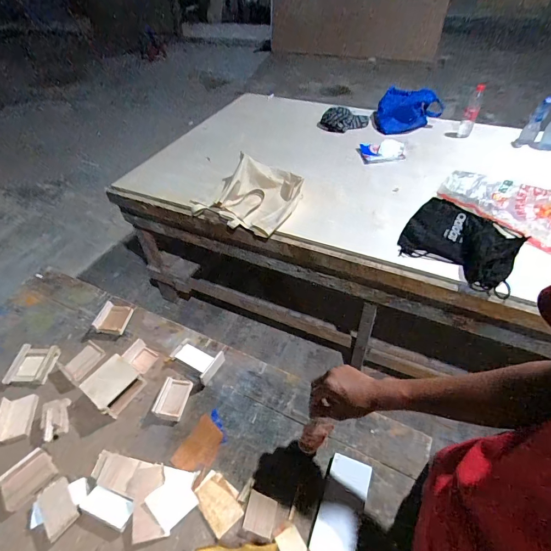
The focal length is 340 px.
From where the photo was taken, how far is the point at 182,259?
1.94 meters

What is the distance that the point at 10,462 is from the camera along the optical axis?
0.71 meters

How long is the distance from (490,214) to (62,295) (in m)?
1.40

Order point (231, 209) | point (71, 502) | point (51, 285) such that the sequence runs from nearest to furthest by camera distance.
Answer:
point (71, 502)
point (51, 285)
point (231, 209)

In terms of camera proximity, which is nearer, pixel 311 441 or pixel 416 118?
pixel 311 441

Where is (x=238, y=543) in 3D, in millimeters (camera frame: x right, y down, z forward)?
(-66, 475, 605)

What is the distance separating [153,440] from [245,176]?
0.97 m

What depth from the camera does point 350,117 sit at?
77.49 inches

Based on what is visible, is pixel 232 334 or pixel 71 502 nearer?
pixel 71 502

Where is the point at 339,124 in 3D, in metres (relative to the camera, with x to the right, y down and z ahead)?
(0.369, -0.873, 1.969)

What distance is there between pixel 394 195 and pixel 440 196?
0.19 metres

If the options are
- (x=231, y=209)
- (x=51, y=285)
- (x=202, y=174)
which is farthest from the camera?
(x=202, y=174)

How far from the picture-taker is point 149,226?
1.59 meters

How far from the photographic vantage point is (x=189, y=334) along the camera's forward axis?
89.4 cm

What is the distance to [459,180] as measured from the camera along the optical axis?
119.6 cm

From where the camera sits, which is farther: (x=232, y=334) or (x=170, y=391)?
(x=232, y=334)

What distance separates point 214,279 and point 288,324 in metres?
0.59

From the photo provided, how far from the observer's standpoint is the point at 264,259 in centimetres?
134.5

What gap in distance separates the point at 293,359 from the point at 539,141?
155.7 cm

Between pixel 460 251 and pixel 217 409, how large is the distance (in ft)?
2.84

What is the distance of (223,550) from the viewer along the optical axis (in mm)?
583

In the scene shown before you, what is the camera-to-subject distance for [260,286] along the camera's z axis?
5.890 ft

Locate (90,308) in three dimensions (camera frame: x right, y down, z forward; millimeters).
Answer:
(-535, 96, 985)
